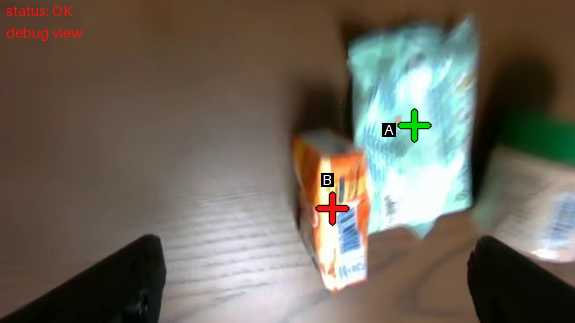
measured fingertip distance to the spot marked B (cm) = 10.0
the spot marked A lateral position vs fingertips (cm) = 5.9 to the right
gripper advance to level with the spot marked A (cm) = 13.2
